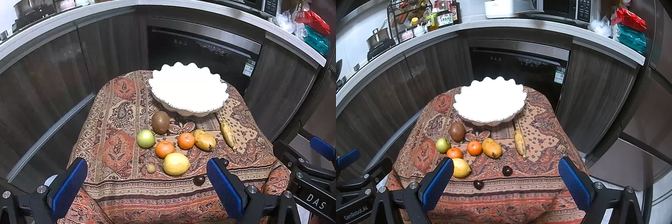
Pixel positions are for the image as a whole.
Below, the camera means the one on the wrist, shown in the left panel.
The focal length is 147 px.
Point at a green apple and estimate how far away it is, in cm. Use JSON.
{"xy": [145, 137], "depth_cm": 37.7}
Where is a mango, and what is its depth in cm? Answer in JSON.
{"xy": [205, 140], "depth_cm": 36.9}
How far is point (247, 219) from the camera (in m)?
0.044
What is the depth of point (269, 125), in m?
0.633
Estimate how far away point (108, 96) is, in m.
0.552
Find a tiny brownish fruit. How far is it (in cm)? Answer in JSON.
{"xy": [150, 168], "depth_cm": 33.8}
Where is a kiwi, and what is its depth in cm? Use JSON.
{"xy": [161, 122], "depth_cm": 40.3}
